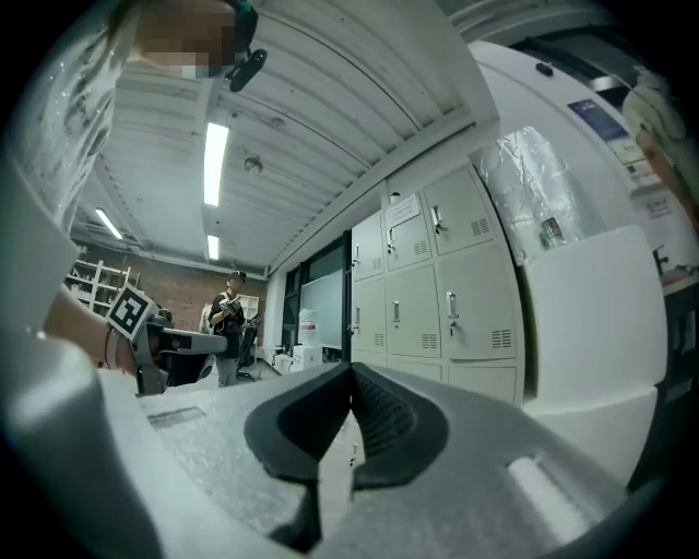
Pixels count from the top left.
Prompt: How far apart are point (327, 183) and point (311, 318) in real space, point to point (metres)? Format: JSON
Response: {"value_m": 1.851}

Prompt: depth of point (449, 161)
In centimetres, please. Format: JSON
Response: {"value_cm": 117.8}

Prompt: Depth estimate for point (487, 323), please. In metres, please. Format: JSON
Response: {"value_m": 0.504}

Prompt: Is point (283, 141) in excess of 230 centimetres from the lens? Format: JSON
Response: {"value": false}

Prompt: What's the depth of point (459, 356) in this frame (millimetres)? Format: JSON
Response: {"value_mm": 557}

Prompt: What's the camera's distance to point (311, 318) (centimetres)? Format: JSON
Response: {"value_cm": 207.8}

